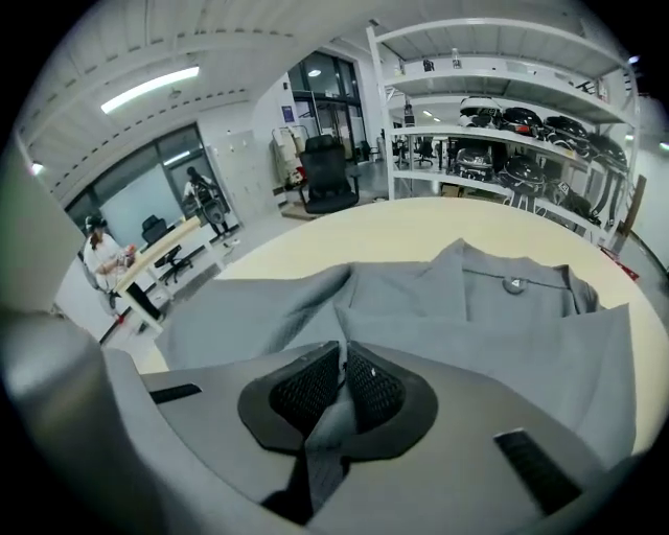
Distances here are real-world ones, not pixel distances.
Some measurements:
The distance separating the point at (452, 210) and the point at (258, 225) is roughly 328 cm.
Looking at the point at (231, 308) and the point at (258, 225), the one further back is the point at (258, 225).
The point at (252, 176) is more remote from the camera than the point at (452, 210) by 244 cm.
